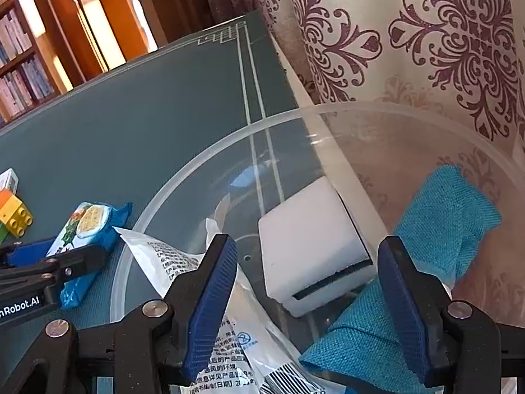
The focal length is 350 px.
<question>For a robot that picked up the white sponge block at (315, 256), which way would it carry it to reach the orange-and-yellow block at (10, 211), left or right in the frame?</question>
<answer>Left</answer>
<question>In the image, should the bowl at (377, 153) move up or down to reach the teal cloth at (442, 226)?</question>
<answer>Down</answer>
<question>For a robot that picked up the orange-and-yellow block at (10, 211), which way would it carry it to reach the teal cloth at (442, 226), left or right in the frame?</question>
<answer>Right</answer>
